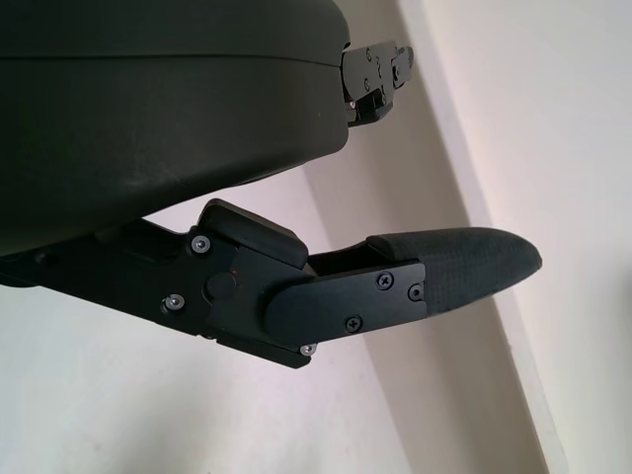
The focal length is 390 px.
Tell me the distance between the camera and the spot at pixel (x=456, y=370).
67.3cm

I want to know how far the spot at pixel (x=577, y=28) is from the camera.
50.4cm

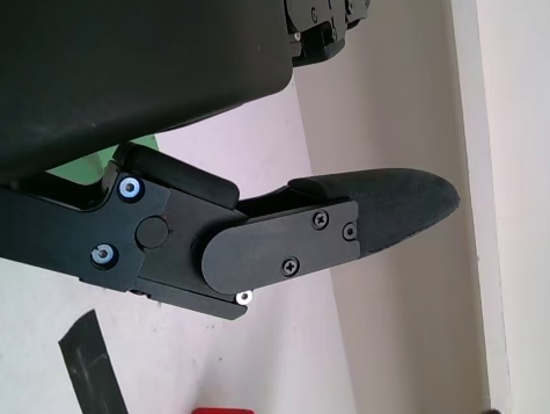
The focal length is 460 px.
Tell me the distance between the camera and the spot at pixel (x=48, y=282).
21.4cm

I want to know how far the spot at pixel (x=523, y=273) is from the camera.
68.2cm

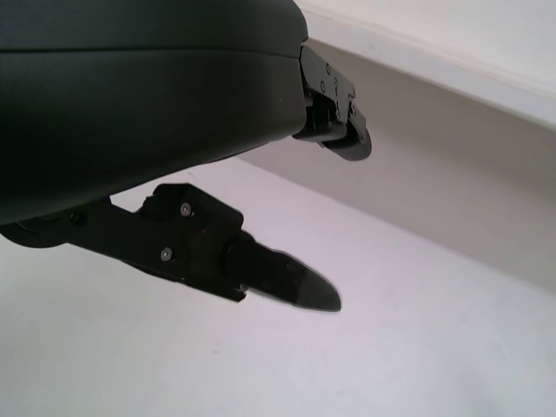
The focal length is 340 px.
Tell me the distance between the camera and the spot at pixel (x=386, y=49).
46.8cm

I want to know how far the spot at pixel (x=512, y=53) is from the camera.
45.0cm

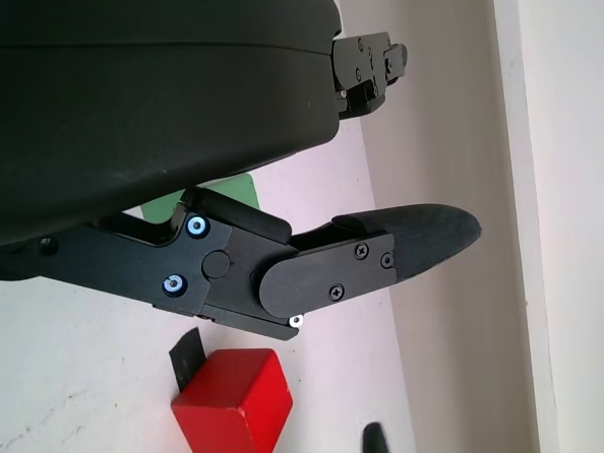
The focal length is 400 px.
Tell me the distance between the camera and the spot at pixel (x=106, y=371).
19.2cm

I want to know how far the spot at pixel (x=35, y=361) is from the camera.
16.1cm

